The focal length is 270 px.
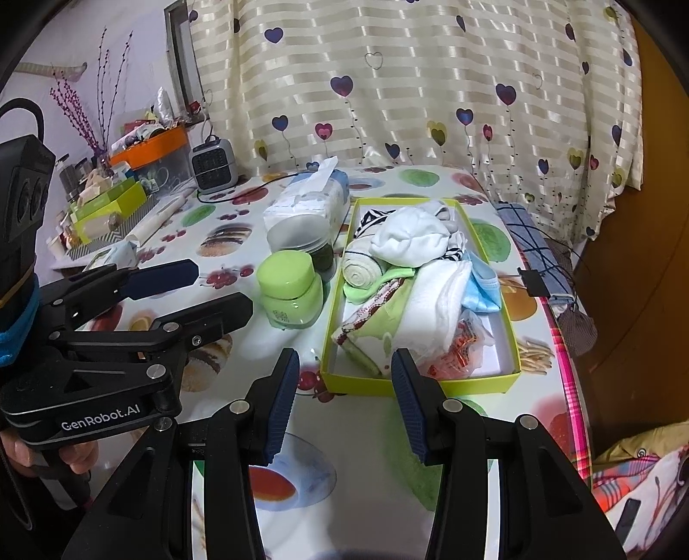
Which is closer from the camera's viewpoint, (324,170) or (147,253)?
(324,170)

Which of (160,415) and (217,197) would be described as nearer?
(160,415)

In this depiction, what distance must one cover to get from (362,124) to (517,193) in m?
0.520

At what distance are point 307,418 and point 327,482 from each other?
0.178 ft

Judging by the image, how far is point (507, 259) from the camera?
29.5 centimetres

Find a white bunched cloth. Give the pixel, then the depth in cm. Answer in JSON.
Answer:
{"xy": [409, 244], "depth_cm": 19.9}

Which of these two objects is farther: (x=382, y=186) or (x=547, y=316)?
(x=382, y=186)

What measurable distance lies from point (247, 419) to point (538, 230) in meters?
0.828

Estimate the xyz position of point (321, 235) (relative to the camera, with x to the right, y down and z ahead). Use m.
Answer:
(-0.022, -0.053, 0.261)

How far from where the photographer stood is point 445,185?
0.461 meters

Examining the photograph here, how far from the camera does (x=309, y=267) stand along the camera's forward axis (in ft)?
0.742

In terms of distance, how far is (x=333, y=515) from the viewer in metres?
0.129

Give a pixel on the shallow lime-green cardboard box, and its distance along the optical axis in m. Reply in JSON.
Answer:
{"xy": [333, 323], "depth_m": 0.221}

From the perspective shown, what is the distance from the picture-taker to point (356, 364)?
20.0cm

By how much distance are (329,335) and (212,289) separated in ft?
0.631

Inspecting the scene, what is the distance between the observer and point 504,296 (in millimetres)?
252

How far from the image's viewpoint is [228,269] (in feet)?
1.115

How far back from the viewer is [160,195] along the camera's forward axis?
701 mm

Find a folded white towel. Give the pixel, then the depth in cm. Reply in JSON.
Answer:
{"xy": [439, 302], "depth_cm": 19.1}

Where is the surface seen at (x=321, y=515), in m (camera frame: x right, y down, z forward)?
(-0.014, 0.152, 0.129)
